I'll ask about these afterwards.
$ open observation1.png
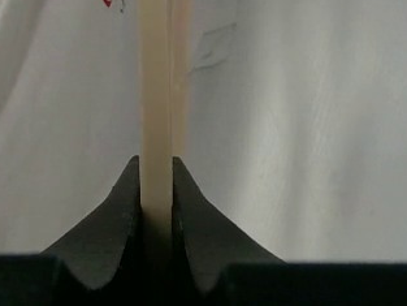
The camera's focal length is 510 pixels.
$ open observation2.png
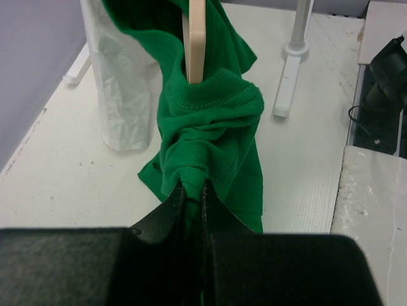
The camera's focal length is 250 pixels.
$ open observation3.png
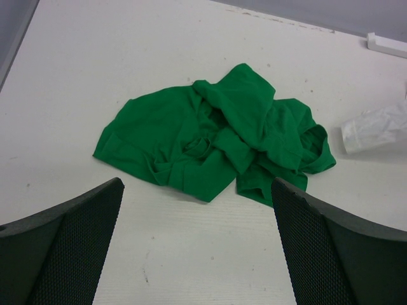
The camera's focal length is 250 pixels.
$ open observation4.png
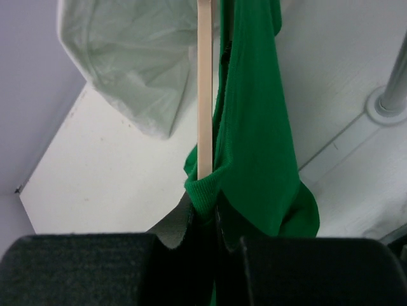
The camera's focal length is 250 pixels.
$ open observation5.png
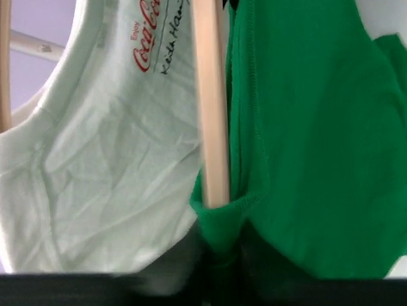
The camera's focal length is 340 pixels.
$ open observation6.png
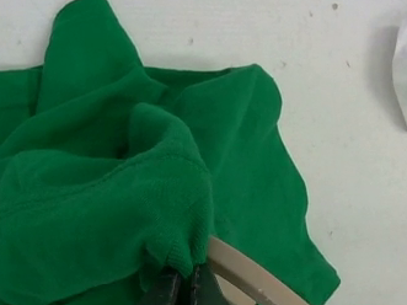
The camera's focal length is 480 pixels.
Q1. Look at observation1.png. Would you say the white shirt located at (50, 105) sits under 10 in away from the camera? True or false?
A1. True.

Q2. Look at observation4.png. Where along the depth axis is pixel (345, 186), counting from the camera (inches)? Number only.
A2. 15.4

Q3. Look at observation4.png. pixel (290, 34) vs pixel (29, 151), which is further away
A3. pixel (29, 151)

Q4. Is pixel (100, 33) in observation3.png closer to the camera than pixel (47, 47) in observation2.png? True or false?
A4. True.

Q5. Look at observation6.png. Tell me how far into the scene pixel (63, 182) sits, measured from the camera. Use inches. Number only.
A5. 7.5

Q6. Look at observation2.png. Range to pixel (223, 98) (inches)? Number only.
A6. 5.5

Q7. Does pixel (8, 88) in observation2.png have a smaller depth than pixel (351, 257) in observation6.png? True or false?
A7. False.

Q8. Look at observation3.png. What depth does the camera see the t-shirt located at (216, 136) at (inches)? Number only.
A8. 15.7

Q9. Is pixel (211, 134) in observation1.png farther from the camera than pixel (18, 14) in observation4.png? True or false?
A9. False.

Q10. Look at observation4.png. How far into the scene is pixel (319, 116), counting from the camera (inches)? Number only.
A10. 16.1

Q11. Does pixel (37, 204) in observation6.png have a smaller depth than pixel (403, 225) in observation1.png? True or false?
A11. True.

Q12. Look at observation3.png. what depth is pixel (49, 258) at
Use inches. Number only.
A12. 3.1

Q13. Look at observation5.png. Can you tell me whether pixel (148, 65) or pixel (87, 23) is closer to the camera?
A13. pixel (87, 23)

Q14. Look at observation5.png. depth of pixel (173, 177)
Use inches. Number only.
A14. 12.8

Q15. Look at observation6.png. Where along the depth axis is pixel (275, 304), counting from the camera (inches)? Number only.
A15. 5.9

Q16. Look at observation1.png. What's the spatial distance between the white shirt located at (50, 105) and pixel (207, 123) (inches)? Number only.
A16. 8.8

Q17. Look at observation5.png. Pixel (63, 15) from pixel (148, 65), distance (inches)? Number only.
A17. 14.2

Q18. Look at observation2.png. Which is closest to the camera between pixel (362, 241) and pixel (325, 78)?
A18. pixel (362, 241)

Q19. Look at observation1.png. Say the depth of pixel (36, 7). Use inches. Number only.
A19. 7.7

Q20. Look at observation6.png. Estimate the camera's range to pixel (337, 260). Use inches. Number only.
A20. 14.7

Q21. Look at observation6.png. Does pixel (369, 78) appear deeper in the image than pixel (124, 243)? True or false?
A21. True.

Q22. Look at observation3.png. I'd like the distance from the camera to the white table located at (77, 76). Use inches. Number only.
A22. 16.9

